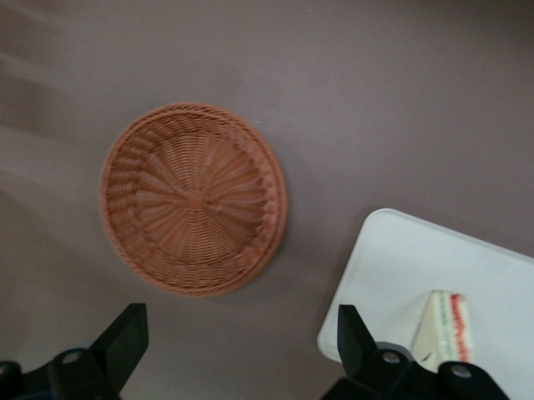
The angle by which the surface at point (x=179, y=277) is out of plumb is 33 degrees.
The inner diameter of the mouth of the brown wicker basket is 0.27 meters.
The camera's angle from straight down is 9 degrees.
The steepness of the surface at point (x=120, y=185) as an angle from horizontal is 56 degrees.
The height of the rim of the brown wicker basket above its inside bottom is 0.05 meters.
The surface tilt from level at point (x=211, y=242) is 1 degree.
